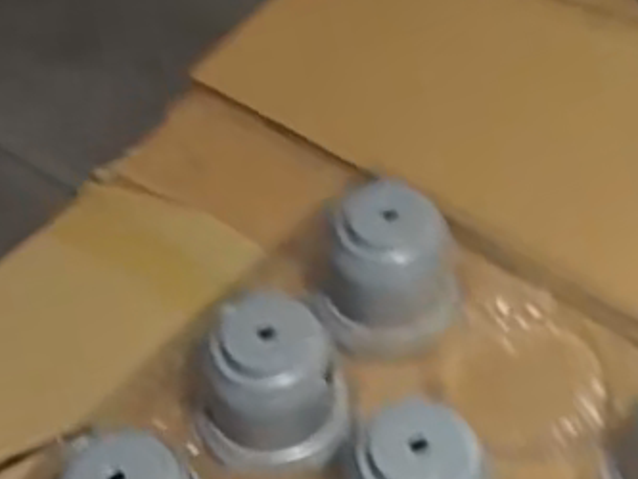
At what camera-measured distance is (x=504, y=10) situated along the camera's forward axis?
87.1cm

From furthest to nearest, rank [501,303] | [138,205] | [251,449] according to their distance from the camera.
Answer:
[138,205]
[501,303]
[251,449]

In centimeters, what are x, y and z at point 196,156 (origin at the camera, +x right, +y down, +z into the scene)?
(-8.7, -5.9, 77.5)

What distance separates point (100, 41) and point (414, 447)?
5.505 feet

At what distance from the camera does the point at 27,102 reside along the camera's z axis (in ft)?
6.575

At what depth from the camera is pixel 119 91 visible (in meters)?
2.076

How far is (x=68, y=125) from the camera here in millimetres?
2018

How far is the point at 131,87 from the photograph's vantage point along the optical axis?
6.827ft

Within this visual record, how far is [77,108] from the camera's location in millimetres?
2053

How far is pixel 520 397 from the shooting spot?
2.164 ft

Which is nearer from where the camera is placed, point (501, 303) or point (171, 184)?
point (501, 303)

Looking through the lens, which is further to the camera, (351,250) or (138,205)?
(138,205)

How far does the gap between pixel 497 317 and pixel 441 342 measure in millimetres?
39

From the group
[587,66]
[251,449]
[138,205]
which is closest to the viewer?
[251,449]

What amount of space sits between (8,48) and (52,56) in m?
0.080

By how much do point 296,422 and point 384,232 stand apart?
11.9cm

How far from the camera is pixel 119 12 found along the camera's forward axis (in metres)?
2.100

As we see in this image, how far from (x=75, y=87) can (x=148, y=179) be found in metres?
1.350

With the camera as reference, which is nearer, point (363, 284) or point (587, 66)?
point (363, 284)

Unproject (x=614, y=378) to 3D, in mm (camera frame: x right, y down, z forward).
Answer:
(177, 83, 664)

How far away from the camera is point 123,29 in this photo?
2102 millimetres

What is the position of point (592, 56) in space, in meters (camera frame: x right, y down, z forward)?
(0.210, -0.140, 0.844)

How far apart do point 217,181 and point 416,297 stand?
18.3 centimetres
